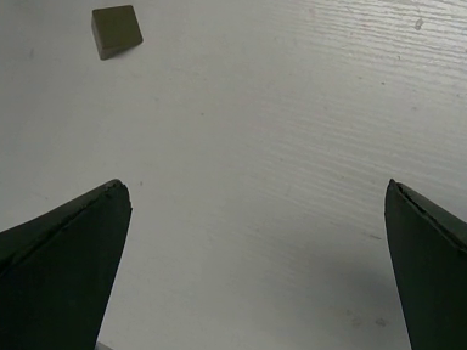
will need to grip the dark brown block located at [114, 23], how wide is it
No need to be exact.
3 cm
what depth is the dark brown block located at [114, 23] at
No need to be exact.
34 cm
